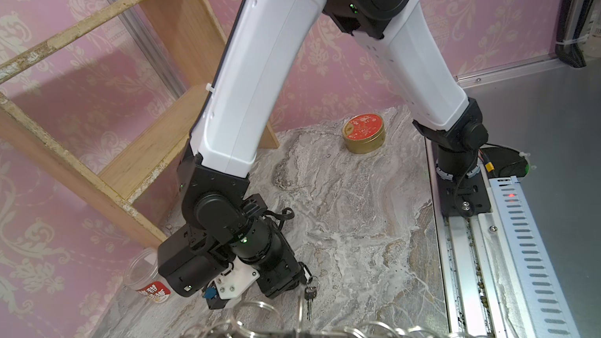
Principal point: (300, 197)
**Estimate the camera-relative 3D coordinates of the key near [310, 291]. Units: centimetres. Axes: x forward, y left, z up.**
(44.7, -2.1, -15.0)

